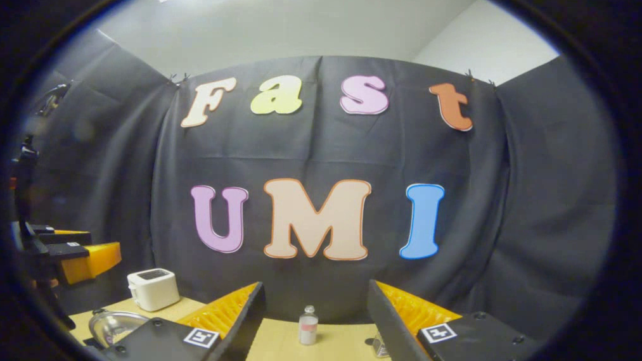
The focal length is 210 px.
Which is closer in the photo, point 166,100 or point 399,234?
point 399,234

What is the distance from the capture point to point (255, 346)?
417 mm

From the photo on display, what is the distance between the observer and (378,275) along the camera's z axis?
25.03 inches

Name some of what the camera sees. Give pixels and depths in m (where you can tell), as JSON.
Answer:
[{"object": "pot", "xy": [114, 326]}, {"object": "small bottle", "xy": [308, 325], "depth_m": 0.469}]

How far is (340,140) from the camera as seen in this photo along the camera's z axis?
71.7 centimetres

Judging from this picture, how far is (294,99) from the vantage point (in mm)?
763

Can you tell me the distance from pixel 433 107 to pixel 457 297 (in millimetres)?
919

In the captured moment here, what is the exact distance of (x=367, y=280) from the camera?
0.637m

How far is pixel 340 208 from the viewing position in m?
0.675

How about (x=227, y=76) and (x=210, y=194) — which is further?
(x=227, y=76)

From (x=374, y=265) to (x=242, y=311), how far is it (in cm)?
65.5

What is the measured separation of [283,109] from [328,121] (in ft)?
0.630

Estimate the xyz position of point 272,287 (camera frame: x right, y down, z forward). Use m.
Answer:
(-0.187, 0.460, 0.666)

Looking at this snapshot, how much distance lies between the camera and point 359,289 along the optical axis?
2.085ft

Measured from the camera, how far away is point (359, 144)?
70.9 centimetres

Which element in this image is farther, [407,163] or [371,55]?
[371,55]

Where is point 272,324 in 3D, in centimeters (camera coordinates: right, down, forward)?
(-18.3, 62.0, 58.0)

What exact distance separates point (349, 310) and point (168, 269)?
0.866m
